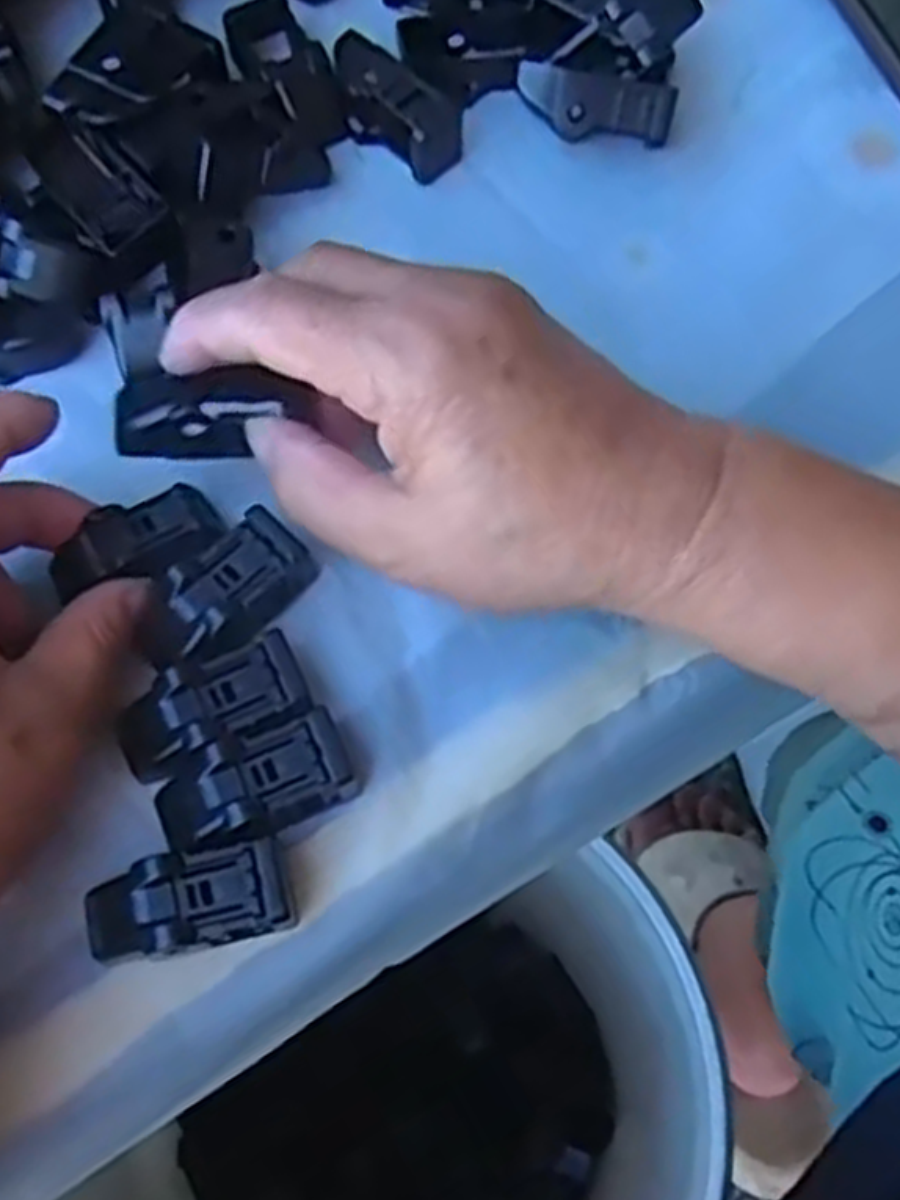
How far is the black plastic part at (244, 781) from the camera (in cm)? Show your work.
Edge pixels: (163, 833), (346, 748)
Actual span ≈ 5.1 cm
Apparent span = √((346 - 163)² + (833 - 748)²) = 202 px
Focal length ≈ 1220 px
Depth = focal length × actual span / apparent span = 1220 × 5.1 / 202 = 30.8 cm
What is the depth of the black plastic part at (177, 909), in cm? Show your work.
Edge pixels: (85, 919), (289, 882)
Actual span ≈ 5.1 cm
Apparent span = √((289 - 85)² + (919 - 882)²) = 207 px
Depth = focal length × actual span / apparent span = 1220 × 5.1 / 207 = 30.1 cm
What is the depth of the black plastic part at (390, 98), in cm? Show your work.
Edge pixels: (334, 69), (461, 156)
Actual span ≈ 4.8 cm
Apparent span = √((461 - 334)² + (156 - 69)²) = 154 px
Depth = focal length × actual span / apparent span = 1220 × 4.8 / 154 = 38.0 cm
